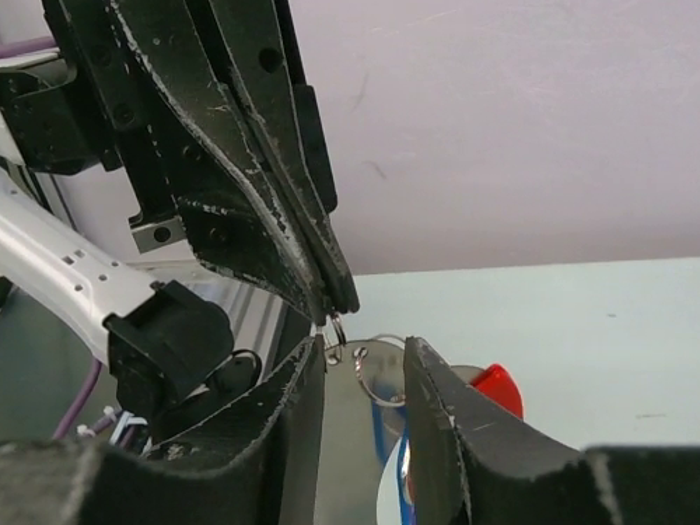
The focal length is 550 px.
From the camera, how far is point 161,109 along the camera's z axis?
189 millimetres

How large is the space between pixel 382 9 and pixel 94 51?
0.470 metres

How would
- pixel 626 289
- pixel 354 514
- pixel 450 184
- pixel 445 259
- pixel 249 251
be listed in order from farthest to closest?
1. pixel 445 259
2. pixel 450 184
3. pixel 626 289
4. pixel 354 514
5. pixel 249 251

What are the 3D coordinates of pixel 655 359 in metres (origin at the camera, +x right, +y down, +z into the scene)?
(0.302, 0.095, 0.524)

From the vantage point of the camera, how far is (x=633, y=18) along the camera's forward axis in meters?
0.577

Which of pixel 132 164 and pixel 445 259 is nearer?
pixel 132 164

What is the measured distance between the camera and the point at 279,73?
0.177 metres

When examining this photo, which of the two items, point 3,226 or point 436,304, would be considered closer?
point 3,226

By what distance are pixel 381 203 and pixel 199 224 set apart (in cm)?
52.1

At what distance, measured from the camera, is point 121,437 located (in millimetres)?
508

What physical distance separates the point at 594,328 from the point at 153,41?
20.97 inches

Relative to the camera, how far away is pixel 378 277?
69.6 centimetres

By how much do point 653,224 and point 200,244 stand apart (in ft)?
2.206

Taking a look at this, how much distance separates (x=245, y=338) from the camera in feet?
1.993

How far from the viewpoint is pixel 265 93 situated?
0.568 ft

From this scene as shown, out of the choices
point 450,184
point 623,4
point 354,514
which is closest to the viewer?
point 354,514

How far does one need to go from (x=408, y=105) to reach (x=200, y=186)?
19.11 inches

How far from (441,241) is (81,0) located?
1.963 feet

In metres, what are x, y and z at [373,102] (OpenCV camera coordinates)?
(0.027, -0.185, 0.642)

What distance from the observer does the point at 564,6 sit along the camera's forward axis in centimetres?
57.5

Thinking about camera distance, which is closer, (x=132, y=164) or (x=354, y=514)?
(x=132, y=164)

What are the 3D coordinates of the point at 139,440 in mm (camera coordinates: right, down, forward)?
(-194, 164, 502)

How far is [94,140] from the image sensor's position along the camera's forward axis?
0.285m
